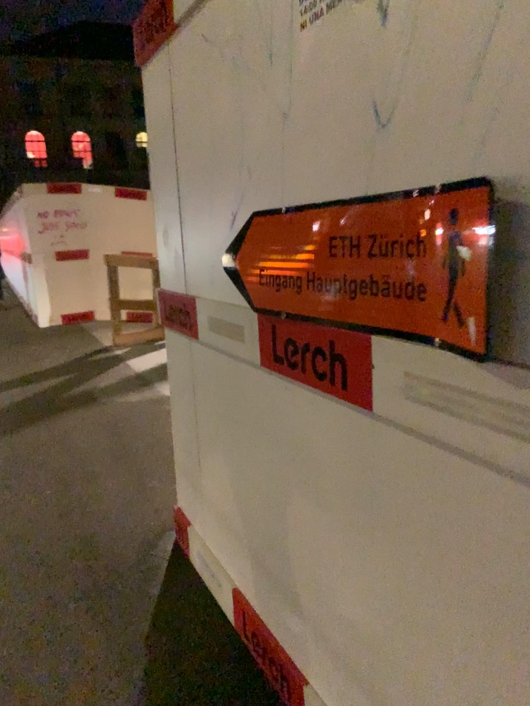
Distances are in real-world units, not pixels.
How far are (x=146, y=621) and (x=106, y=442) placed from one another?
196 centimetres

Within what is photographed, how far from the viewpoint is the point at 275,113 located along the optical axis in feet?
4.35

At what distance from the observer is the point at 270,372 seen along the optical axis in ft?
5.00

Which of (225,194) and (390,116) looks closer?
(390,116)

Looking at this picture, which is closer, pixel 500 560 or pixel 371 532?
pixel 500 560

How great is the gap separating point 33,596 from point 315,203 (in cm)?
191

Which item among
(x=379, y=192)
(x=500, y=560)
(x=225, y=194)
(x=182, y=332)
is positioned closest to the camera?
(x=500, y=560)

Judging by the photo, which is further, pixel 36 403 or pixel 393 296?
pixel 36 403

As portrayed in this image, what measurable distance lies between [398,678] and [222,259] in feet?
3.55

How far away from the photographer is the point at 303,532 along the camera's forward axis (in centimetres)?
150

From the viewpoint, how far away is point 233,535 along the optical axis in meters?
1.98

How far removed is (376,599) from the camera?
1.24m

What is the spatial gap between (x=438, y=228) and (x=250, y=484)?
1.10 m

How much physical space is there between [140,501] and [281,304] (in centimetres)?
202

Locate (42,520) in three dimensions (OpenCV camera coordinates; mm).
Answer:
(-1076, 812, 2921)

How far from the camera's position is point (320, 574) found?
1.45 meters

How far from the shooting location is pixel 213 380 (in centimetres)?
201

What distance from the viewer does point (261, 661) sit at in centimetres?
181

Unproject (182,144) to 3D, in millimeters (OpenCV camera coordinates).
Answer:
(-267, -678, 1954)

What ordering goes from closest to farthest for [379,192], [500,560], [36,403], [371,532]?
[500,560] < [379,192] < [371,532] < [36,403]

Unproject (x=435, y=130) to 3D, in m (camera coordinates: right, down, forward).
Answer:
(0.26, -0.34, 0.91)

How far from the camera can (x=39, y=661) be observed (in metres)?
1.97

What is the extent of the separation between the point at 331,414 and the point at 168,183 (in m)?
1.17
